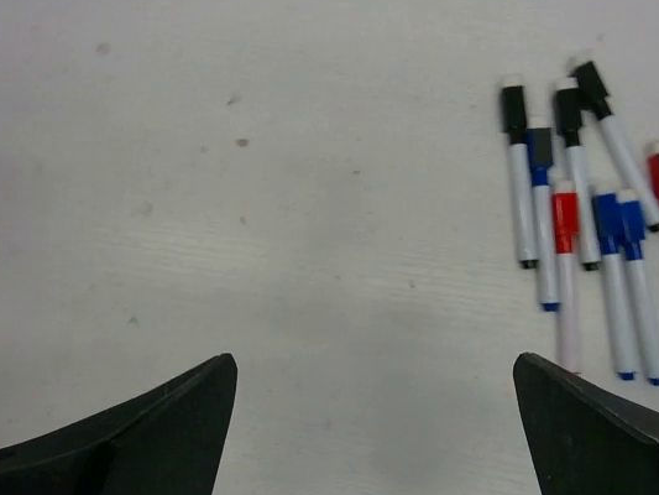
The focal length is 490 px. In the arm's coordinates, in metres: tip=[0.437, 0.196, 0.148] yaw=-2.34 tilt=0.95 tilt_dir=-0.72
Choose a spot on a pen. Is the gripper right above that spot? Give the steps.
Pen: at (633, 233)
Going straight down, the gripper lands at: (390, 334)
Offset right in the image ≈ 0.136 m
Offset up in the image ≈ 0.056 m
Image right, in the arm's axes = (cos(yaw), sin(yaw)) = (cos(-2.34), sin(-2.34)) = (-0.696, -0.718)
Image up, in the arm's axes = (-sin(yaw), cos(yaw)) = (0.718, -0.696)
Move = offset right * image right + offset up * image up = 0.136 * (-0.696, -0.718) + 0.056 * (0.718, -0.696) = (-0.054, -0.137) m
Goal = tip + move = (0.437, 0.196) + (-0.054, -0.137) = (0.383, 0.059) m
Length of the move = sqrt((-0.054)^2 + (-0.137)^2) = 0.147 m
Lined up (within 0.02 m)? 0.147 >= 0.02, so no
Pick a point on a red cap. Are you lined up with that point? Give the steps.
Red cap: at (564, 198)
Going straight down, the gripper lands at: (390, 334)
Offset right in the image ≈ 0.098 m
Offset up in the image ≈ 0.077 m
Image right, in the arm's axes = (cos(yaw), sin(yaw)) = (cos(-2.34), sin(-2.34)) = (-0.696, -0.718)
Image up, in the arm's axes = (-sin(yaw), cos(yaw)) = (0.718, -0.696)
Move = offset right * image right + offset up * image up = 0.098 * (-0.696, -0.718) + 0.077 * (0.718, -0.696) = (-0.013, -0.124) m
Goal = tip + move = (0.437, 0.196) + (-0.013, -0.124) = (0.424, 0.072) m
Length of the move = sqrt((-0.013)^2 + (-0.124)^2) = 0.125 m
Lined up (within 0.02 m)? 0.125 >= 0.02, so no
